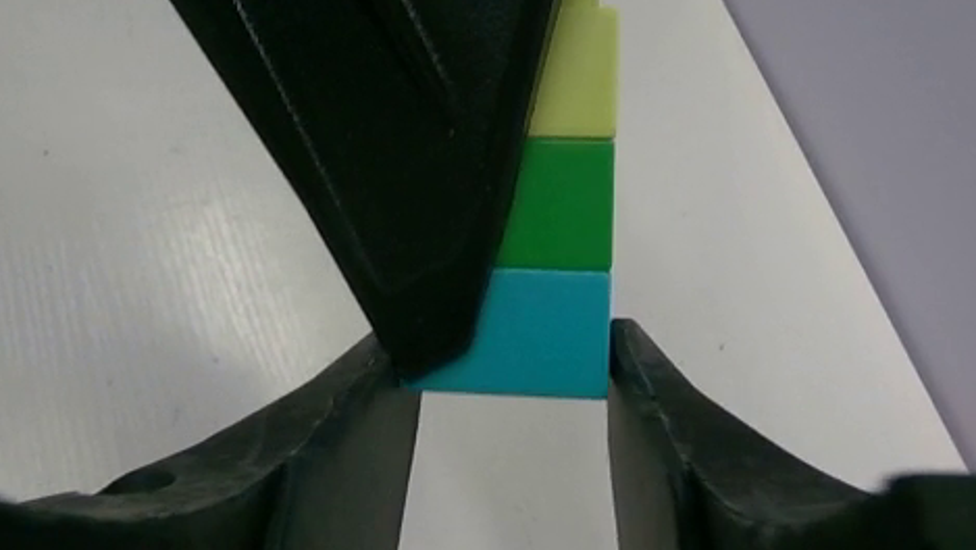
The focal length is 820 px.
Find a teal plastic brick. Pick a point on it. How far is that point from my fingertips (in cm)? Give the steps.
Where the fingertips would meet: at (511, 335), depth ≈ 14.9 cm
Teal plastic brick: at (540, 342), depth ≈ 11.9 cm
Ahead = object depth - fingertip depth = 11.9 - 14.9 = -3.0 cm
Right of the fingertips ≈ 0.5 cm
Down from the fingertips ≈ -0.3 cm
Total distance = sqrt(ahead^2 + right^2 + down^2) = sqrt((-3.0)^2 + 0.5^2 + (-0.3)^2) = 3.1 cm
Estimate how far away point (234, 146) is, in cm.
45.2
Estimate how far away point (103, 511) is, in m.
0.06
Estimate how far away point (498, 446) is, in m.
0.43
